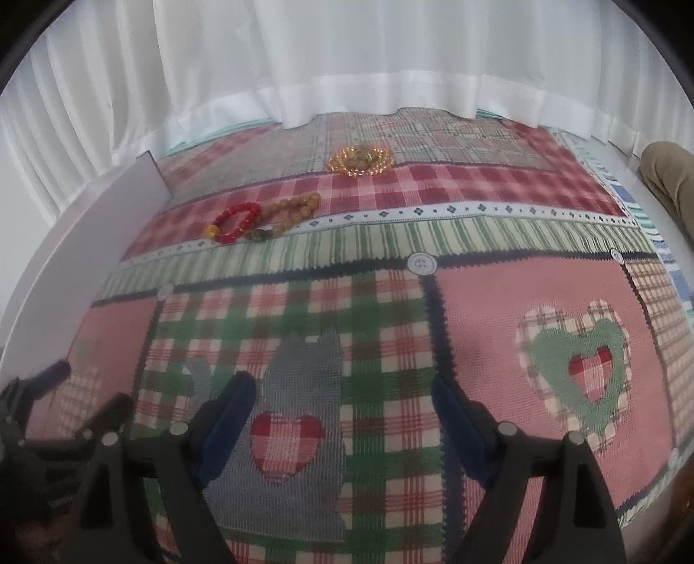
The spot at pixel column 493, row 233: less than 10 cm from camera? Return a boolean.
false

Next, the distance between the spot at pixel column 348, row 257 and the spot at pixel column 235, row 209. I need it in cm. Digits only.
16.2

What is the distance between the camera and the spot at pixel column 129, row 261, in cm? Digits only.
27.4

Report the point-to-point distance between the spot at pixel column 279, row 487 and the spot at pixel column 493, row 233. I need it in cm. Digits only.
25.0

Estimate depth: the spot at pixel column 235, row 209. I need it in cm. Digits only.
27.9

Which is farther away in this picture, the spot at pixel column 279, row 487 or the spot at pixel column 348, row 257?
spot at pixel column 348, row 257

Taking 24 cm as the threshold, is the spot at pixel column 301, row 359 beyond it from the camera? Return a boolean.
false

What's the length of the vector from the spot at pixel column 301, row 359 to the spot at pixel column 558, row 383, in cm? Digits only.
17.5

